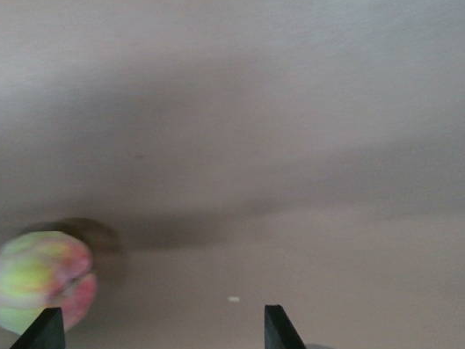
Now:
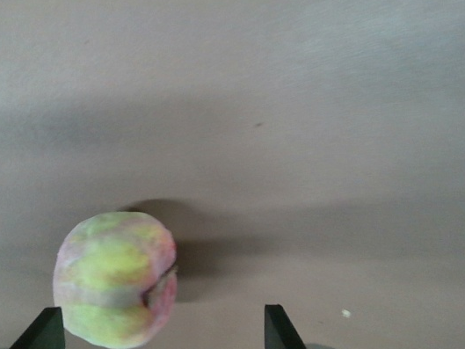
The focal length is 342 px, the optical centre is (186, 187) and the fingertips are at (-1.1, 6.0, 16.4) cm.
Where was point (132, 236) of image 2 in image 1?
[40, 254]
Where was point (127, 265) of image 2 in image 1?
[34, 277]
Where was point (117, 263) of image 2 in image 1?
[26, 276]
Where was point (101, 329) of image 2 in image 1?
[20, 323]
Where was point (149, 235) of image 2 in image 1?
[55, 251]
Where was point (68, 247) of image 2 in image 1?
out of view
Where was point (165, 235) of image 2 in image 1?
[74, 248]
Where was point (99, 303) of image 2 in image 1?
[16, 306]
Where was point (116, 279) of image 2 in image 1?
[26, 288]
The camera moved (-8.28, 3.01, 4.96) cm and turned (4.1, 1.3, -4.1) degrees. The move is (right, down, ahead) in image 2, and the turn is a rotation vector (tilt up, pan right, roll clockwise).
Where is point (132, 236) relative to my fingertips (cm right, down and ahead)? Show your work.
In image 1: (40, 254)
Lens distortion: small
Without the rotation = (40, 254) rotated by (-4.1, -1.3, 4.1) degrees = (23, 269)
Parallax in x = 23 - 132 = -109 px
Pixels from centre = 23 - 186 = -163 px
Depth = (focal length · move right - pixels from centre · move ahead) / parallax = (342 · (-8.28) - (-163) · 4.96) / (-109) = (-2831.76 - (-808.48)) / (-109) = -2023.28 / (-109) = 18.6 cm
Right of the camera = (x - centre x) · depth / focal length = (132 - 186) · 18.6 / 342 = -2.9 cm
Down from the camera = (y - centre y) · depth / focal length = (236 - 187) · 18.6 / 342 = 2.7 cm
From the fingertips = (right, down, depth) - fingertips = (-2.9, 2.7, 18.6) - (-1.1, 6.0, 16.4) = (-1.8, -3.3, 2.2) cm
Between the fingers? no
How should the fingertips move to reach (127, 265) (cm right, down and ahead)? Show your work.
In image 1: (34, 277)
Lens distortion: small
Without the rotation = (34, 277) rotated by (-4.1, -1.3, 4.1) degrees = (14, 293)
Parallax in x = 14 - 127 = -113 px
Pixels from centre = 14 - 186 = -172 px
Depth = (focal length · move right - pixels from centre · move ahead) / parallax = (342 · (-8.28) - (-172) · 4.96) / (-113) = (-2831.76 - (-853.12)) / (-113) = -1978.64 / (-113) = 17.5 cm
Right of the camera = (x - centre x) · depth / focal length = (127 - 186) · 17.5 / 342 = -3.0 cm
Down from the camera = (y - centre y) · depth / focal length = (265 - 187) · 17.5 / 342 = 4.0 cm
From the fingertips = (right, down, depth) - fingertips = (-3.0, 4.0, 17.5) - (-1.1, 6.0, 16.4) = (-1.9, -2.0, 1.1) cm
Between the fingers? no
